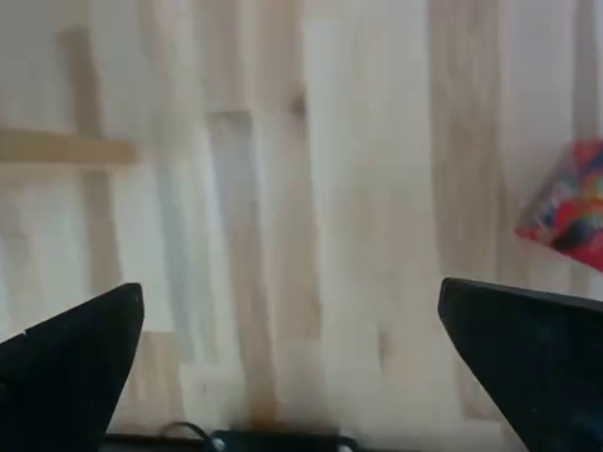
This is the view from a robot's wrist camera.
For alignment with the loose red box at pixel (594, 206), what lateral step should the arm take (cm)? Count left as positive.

-17.6

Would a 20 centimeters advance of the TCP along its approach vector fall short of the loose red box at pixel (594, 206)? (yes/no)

No.

